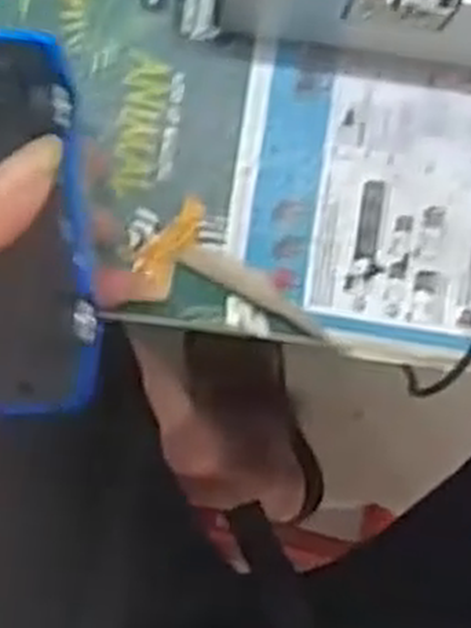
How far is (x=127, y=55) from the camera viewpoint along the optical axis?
1.347 ft

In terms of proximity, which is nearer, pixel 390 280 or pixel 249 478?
pixel 390 280

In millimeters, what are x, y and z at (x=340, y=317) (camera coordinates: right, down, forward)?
(43, 1, 411)

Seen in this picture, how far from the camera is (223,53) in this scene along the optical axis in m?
0.414

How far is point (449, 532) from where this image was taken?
2.130 ft

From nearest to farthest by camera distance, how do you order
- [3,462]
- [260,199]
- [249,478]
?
[260,199], [3,462], [249,478]

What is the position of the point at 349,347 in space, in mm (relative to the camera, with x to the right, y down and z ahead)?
(45, 13, 407)

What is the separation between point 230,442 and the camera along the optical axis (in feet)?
3.365

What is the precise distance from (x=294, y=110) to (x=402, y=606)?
297 millimetres

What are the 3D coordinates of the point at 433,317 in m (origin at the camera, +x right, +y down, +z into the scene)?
(0.081, 0.001, 0.416)

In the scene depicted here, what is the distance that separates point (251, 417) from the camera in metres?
1.050

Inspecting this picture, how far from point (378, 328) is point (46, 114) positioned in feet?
0.544

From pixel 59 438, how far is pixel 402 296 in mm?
264

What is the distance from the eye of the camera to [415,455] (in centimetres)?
109.9

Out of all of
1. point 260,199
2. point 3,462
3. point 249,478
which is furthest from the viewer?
point 249,478

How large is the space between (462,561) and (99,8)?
0.387 meters

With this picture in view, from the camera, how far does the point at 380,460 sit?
3.664 ft

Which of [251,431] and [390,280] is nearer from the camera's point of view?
[390,280]

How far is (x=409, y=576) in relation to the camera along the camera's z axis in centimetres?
60.1

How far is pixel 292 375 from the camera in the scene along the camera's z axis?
113.5cm

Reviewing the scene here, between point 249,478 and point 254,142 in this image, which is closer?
point 254,142

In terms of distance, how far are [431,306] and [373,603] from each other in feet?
0.766

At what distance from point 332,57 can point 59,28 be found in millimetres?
113
